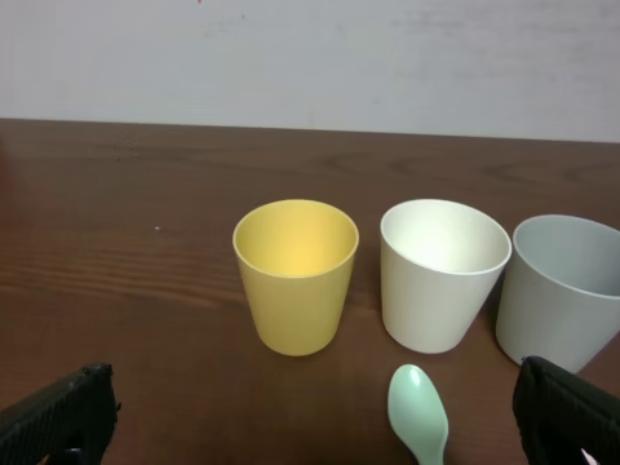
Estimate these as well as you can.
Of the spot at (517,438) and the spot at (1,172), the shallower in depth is the spot at (517,438).
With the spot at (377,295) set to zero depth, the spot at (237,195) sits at one hundred twenty millimetres.
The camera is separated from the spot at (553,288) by two hundred twenty-three millimetres.
